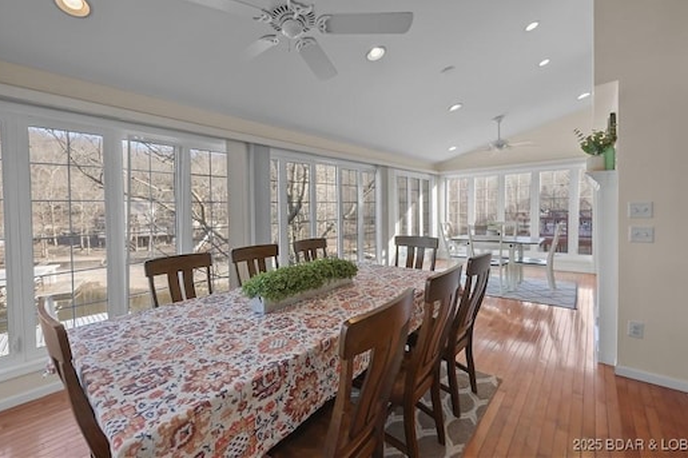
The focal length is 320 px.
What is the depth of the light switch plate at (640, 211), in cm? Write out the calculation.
Endpoints: (628, 210), (653, 210)
Real size ≈ 18.9 cm
Size in the image = 653 − 628 = 25 px
Distance from the camera = focal length × real size ÷ size in the image = 320 × 18.9 ÷ 25 = 241.9 cm
